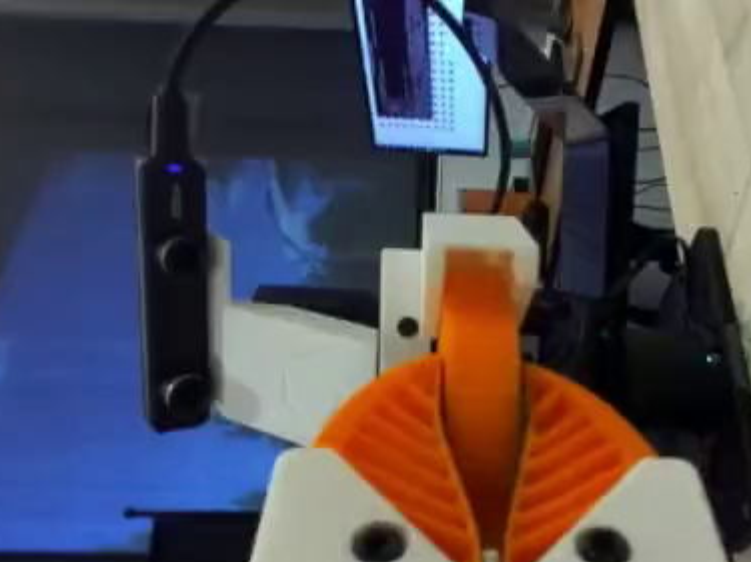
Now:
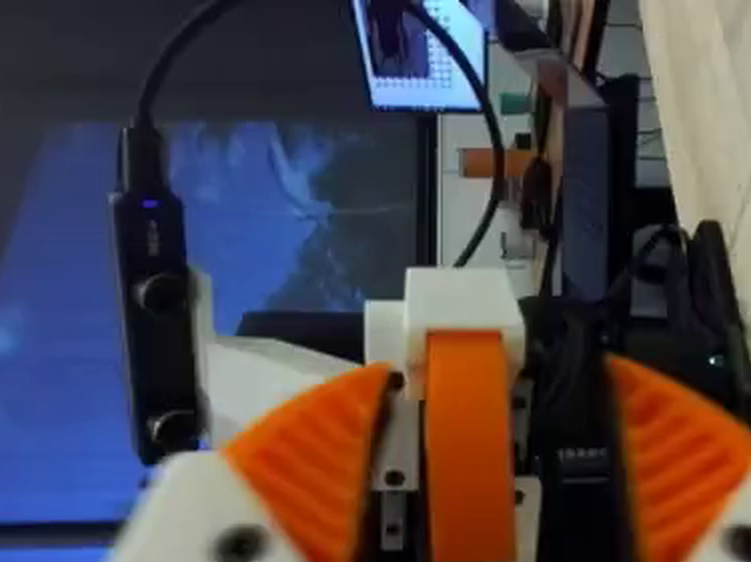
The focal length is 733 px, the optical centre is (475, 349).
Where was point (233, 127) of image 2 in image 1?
[234, 165]
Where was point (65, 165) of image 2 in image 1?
[68, 194]
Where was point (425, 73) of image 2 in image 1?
[428, 114]
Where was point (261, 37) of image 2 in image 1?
[268, 78]
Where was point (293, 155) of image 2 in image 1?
[291, 197]
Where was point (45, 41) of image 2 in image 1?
[56, 75]
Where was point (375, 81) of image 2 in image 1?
[379, 119]
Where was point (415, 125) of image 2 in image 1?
[415, 170]
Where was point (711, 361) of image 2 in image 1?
[709, 359]
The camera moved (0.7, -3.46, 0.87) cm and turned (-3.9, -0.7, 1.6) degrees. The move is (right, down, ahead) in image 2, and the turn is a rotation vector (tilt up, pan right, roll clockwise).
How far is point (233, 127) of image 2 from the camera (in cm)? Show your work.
In image 1: (234, 165)
Lens distortion: small
With the camera's turn undone = (234, 165) rotated by (3.9, 0.7, -1.6) degrees = (234, 119)
Parallax in y = 119 - 127 = -8 px, too small to triangulate
Depth by eye ≈ 255.0 cm
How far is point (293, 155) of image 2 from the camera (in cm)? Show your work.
In image 1: (291, 197)
Lens distortion: small
With the camera's turn undone = (291, 197) rotated by (3.9, 0.7, -1.6) degrees = (293, 150)
Parallax in y = 150 - 155 = -5 px, too small to triangulate
Depth by eye ≈ 253.4 cm
